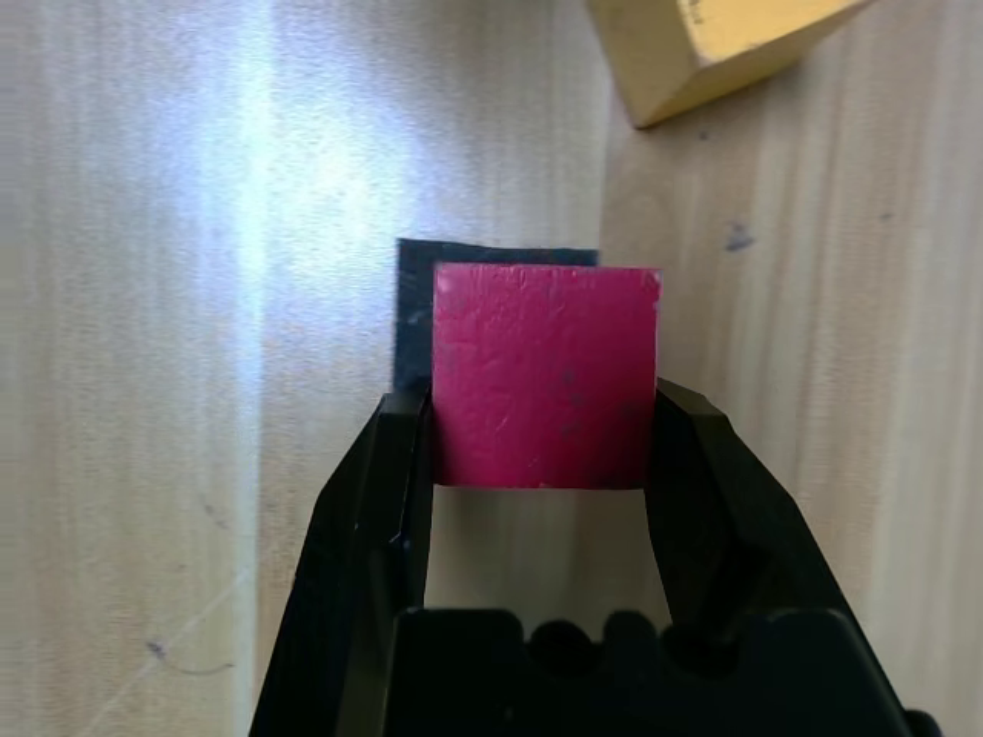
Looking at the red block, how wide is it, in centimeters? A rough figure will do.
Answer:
4
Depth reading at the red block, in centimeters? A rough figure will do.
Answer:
11
